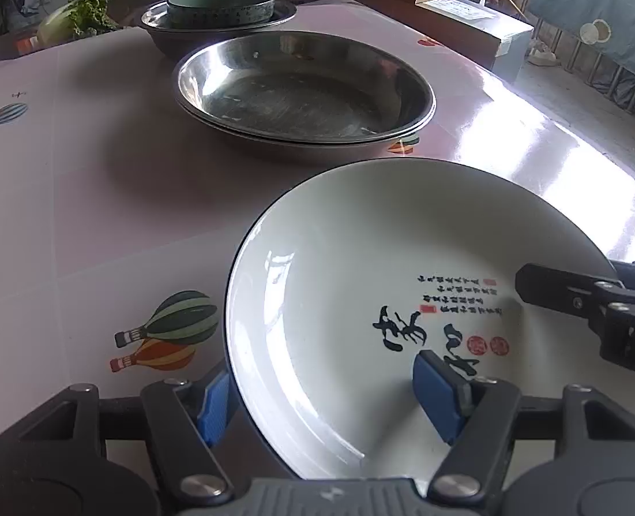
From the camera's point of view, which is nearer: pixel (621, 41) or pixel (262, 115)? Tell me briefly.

Between pixel (621, 41) and pixel (262, 115), the one more in the foreground is pixel (262, 115).

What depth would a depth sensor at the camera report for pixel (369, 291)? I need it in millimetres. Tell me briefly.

The camera sees pixel (369, 291) at a depth of 190 mm.

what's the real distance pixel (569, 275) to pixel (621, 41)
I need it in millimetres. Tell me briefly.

The 3D distance between pixel (569, 275) and pixel (621, 41) comes to 2405 mm.

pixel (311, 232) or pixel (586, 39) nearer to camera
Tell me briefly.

From the camera's viewpoint, the closer of pixel (311, 232) and pixel (586, 39) is pixel (311, 232).

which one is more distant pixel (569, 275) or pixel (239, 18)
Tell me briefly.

Comparing how far pixel (569, 275) and pixel (239, 18) are from the camera, the farther is pixel (239, 18).

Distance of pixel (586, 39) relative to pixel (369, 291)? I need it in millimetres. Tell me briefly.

Measured in 3D, the distance from pixel (369, 291) to pixel (586, 39) is 2515 mm.

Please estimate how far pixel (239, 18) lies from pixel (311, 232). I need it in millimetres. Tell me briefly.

The straight-line distance between pixel (239, 18) and pixel (311, 232) is 280 mm.

